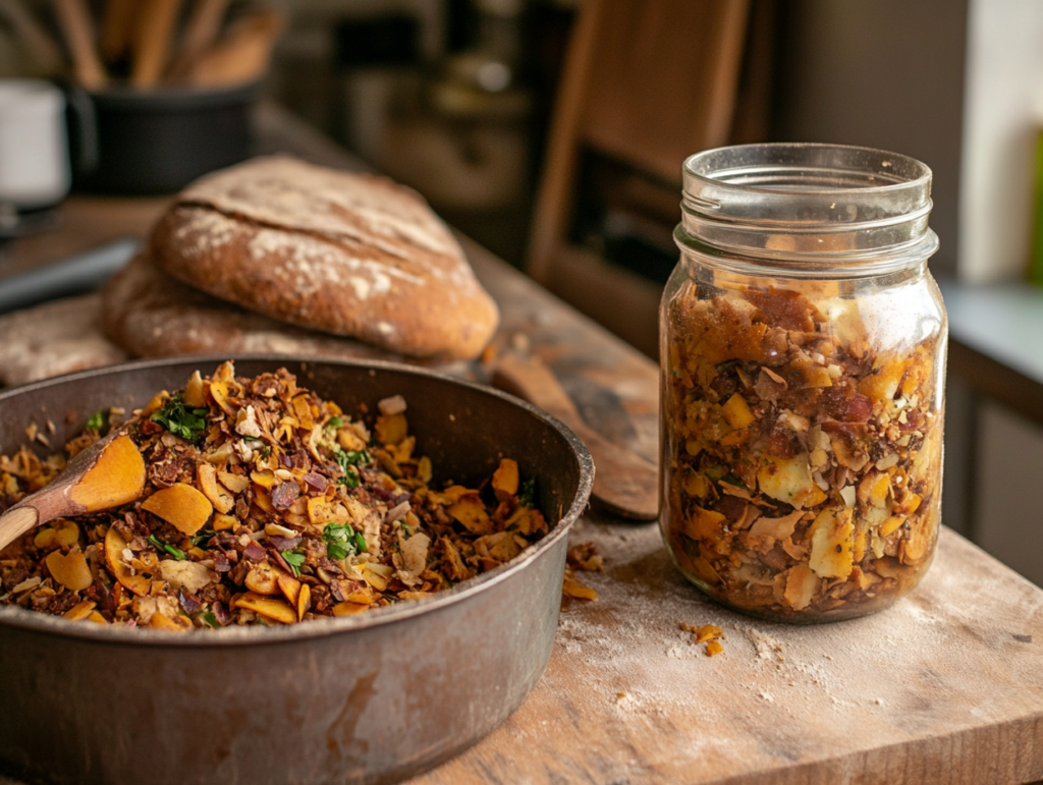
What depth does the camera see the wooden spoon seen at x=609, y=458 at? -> 57.9 cm.
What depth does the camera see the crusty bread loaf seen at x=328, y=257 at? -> 62.9 cm.
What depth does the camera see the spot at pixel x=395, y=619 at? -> 41.0 cm.
